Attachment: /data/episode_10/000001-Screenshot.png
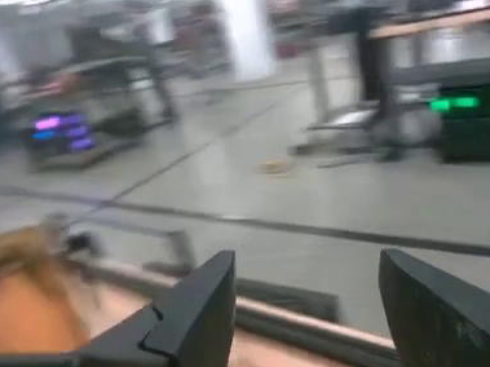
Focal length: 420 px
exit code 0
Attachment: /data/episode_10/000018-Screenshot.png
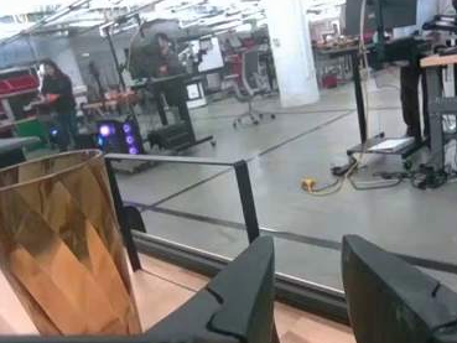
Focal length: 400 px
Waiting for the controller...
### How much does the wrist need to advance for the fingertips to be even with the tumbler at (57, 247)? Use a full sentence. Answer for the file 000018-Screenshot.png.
Along the gripper's pointing direction, the tumbler at (57, 247) lies ahead of the fingertips by 13.5 centimetres.

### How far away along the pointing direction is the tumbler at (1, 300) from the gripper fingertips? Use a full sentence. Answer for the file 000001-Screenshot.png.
The approach-axis offset between the TCP and the tumbler at (1, 300) is 14.8 centimetres.

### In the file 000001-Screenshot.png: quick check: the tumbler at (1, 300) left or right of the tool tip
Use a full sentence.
To reach the tumbler at (1, 300), the hand has to go left.

